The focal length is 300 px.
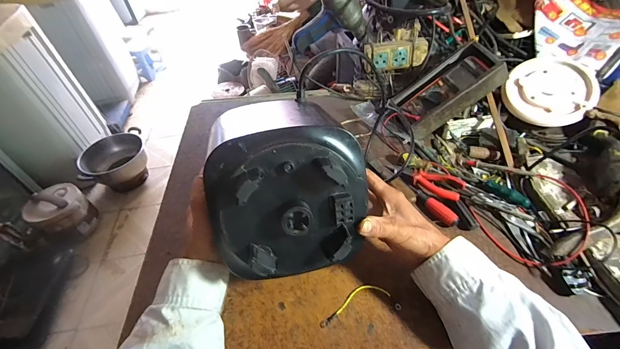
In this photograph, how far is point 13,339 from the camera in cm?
111.5

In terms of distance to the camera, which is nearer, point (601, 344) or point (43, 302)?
point (601, 344)

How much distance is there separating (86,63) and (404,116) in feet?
7.405

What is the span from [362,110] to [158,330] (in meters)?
0.570

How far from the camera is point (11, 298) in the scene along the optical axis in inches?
47.28

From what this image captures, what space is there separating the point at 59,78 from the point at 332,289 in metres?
1.817

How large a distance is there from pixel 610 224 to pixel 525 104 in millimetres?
272

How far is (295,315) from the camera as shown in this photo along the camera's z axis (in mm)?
410

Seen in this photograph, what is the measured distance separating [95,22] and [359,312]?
240.1cm

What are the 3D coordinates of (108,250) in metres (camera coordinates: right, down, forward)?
(-0.939, 0.354, 1.414)

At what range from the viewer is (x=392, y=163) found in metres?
0.603

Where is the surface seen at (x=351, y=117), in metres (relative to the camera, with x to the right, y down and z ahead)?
(0.096, -0.133, 0.705)

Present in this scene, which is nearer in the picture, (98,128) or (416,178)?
(416,178)

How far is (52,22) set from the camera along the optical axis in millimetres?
1774

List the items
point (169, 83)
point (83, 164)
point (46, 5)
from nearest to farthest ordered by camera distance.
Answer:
point (83, 164)
point (46, 5)
point (169, 83)

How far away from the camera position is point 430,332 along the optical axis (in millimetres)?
394

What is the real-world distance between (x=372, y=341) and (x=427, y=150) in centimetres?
39.5

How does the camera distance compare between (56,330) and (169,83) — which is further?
(169,83)

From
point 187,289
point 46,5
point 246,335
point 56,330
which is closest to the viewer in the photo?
point 187,289

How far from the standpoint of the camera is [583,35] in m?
0.651

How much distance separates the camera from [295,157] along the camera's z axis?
30.1 centimetres

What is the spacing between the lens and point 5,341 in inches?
43.22

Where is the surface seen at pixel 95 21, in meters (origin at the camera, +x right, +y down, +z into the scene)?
(-1.380, -0.981, 1.946)
